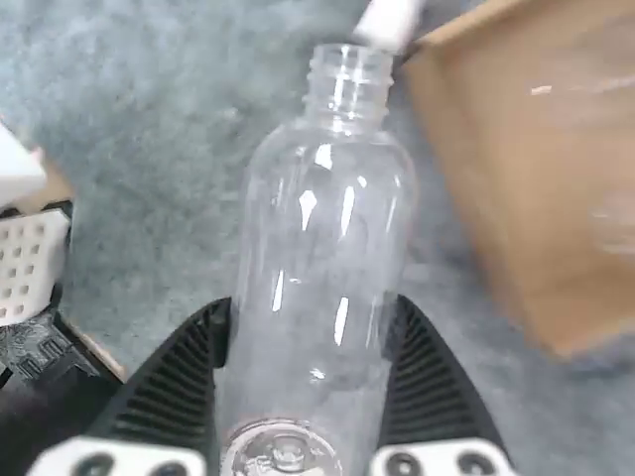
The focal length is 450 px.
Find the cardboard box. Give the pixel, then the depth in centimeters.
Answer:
[500,158], 22.1 centimeters

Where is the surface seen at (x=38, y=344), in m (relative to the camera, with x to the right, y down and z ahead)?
(-0.152, 0.056, 0.236)

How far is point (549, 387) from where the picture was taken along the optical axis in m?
0.248

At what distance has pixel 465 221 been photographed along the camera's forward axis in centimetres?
22.8

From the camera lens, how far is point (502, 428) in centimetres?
25.3

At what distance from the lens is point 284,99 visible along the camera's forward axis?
0.211 m

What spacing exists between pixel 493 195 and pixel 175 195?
15.9 centimetres

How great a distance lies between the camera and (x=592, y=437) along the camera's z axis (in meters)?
0.255

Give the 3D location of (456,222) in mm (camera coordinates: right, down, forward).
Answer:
(66, -8, 228)

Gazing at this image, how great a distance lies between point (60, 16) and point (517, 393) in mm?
298

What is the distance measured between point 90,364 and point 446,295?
0.632 ft

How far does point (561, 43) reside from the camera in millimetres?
210

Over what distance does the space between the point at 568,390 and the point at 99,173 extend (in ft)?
0.890

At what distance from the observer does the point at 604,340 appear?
0.234 m

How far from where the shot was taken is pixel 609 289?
23.4cm
